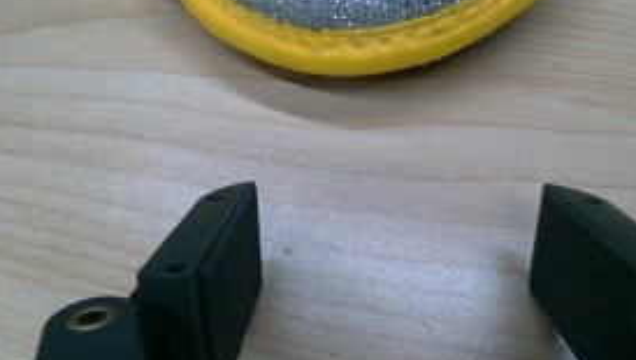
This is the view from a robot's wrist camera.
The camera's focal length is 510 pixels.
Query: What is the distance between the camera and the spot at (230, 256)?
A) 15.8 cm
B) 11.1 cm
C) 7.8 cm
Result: C
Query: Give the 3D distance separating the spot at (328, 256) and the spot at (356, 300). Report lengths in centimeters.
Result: 1.2 cm.
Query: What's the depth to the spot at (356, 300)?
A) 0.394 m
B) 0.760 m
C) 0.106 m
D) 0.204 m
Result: C
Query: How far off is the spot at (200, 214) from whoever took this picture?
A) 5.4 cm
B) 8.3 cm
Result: B
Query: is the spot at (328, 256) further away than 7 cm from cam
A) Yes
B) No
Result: A
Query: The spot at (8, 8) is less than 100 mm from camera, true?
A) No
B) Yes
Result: A
